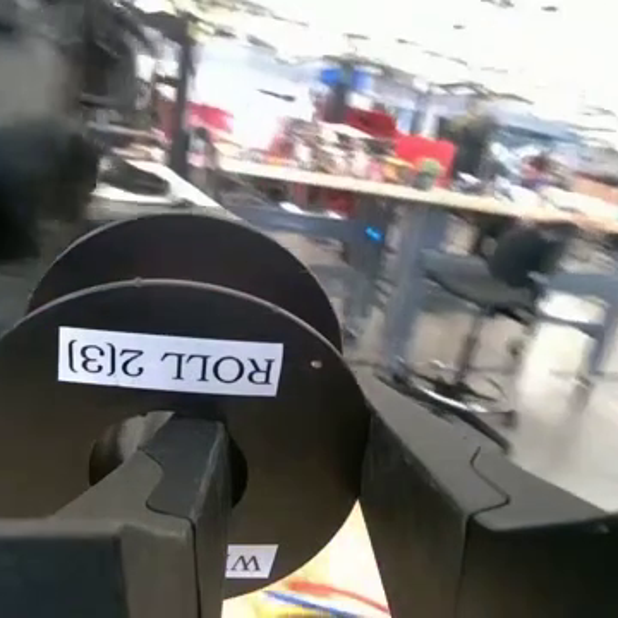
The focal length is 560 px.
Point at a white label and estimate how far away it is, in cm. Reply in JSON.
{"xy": [115, 359], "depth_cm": 8.7}
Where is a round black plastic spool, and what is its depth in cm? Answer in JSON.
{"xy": [35, 419], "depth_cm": 9.0}
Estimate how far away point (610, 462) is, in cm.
248.0
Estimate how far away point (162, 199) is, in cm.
108.5
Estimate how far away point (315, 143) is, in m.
2.492
